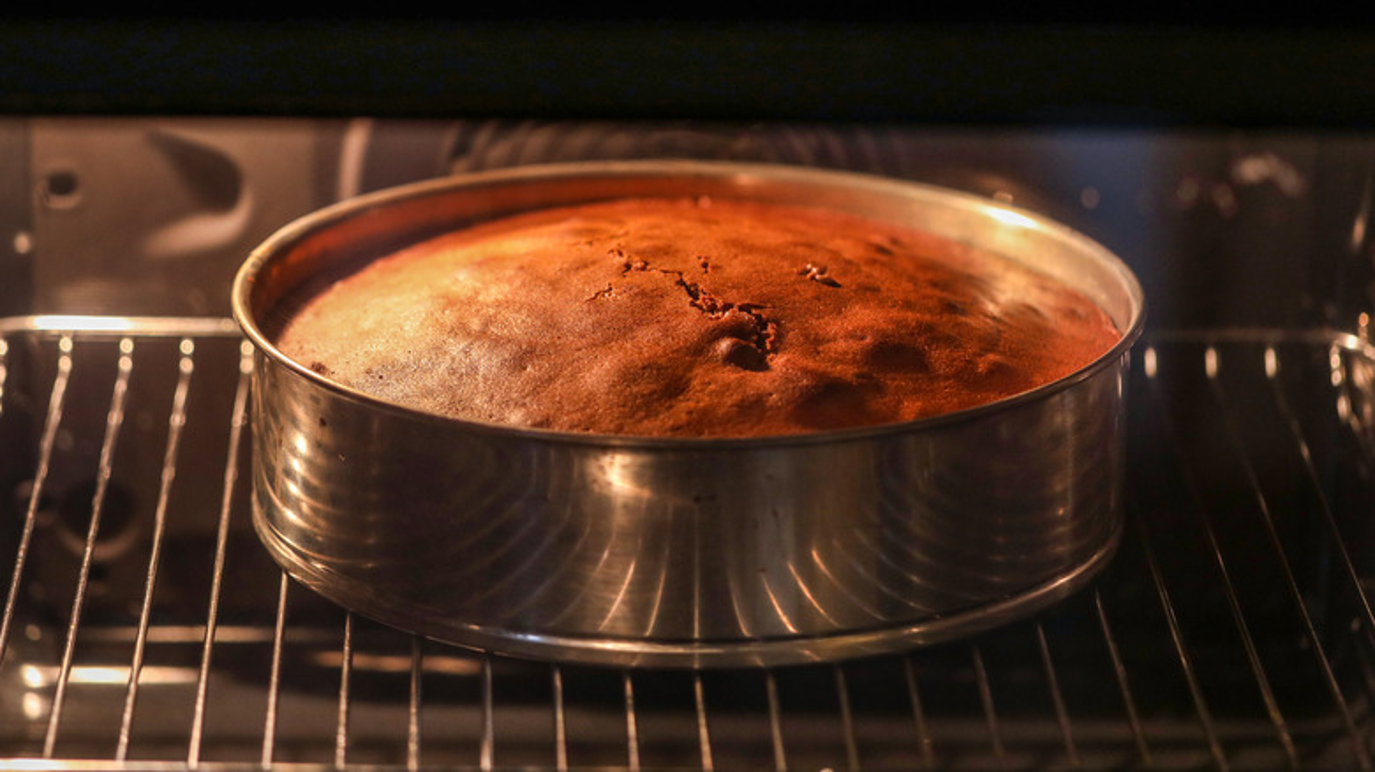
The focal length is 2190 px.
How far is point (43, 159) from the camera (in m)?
0.755
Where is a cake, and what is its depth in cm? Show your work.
Pixel: (691, 319)
Edges: (289, 319), (1114, 326)
Size in the image = sqrt((1114 - 289)^2 + (326 - 319)^2) = 825 px
Actual size: about 23.8 cm
Distance from the camera = focal length * actual size / size in the image = 2190 * 23.8 / 825 = 63.2 cm
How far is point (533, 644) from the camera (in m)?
0.593
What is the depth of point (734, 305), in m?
0.627
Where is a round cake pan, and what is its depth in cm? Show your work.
Pixel: (684, 501)
Edges: (254, 452), (1114, 480)
Size in the image = sqrt((1114 - 254)^2 + (480 - 452)^2) = 860 px
Actual size: about 23.2 cm
Distance from the camera = focal length * actual size / size in the image = 2190 * 23.2 / 860 = 59.1 cm
